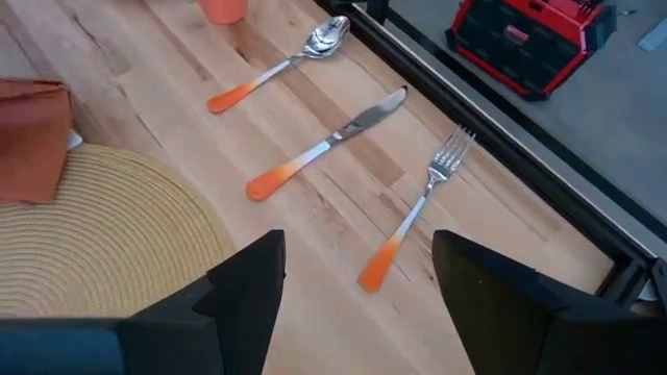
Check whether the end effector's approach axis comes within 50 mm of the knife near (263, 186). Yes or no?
No.

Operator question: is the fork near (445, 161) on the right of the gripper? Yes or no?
Yes.

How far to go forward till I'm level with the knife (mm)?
~226 mm.

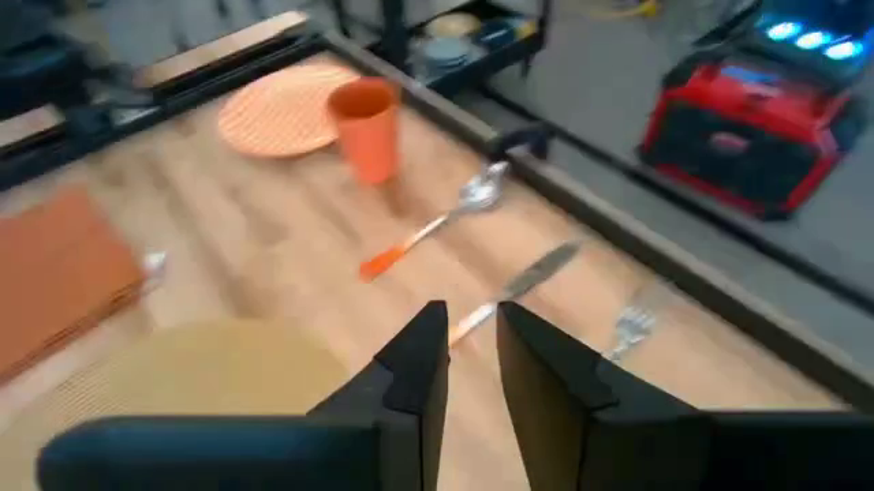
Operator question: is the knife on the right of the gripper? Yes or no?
Yes.

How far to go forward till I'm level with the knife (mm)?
~324 mm.

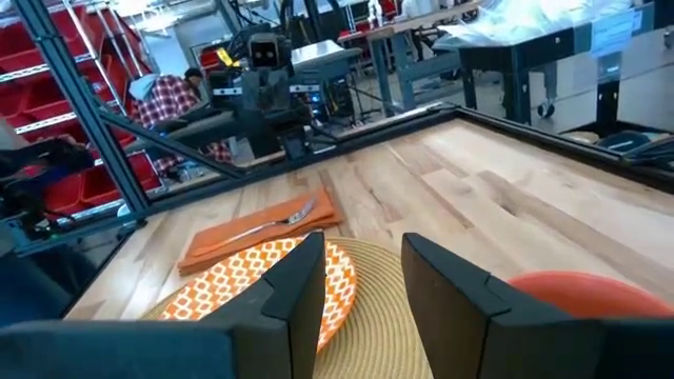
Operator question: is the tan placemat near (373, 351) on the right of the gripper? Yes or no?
Yes.

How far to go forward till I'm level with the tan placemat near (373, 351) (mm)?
~119 mm.

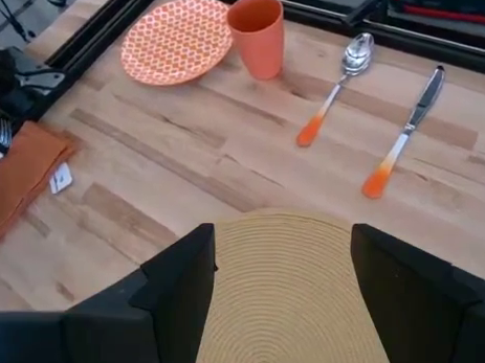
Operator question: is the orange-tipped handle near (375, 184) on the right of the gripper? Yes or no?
Yes.

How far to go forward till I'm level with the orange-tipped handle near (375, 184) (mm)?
~304 mm.

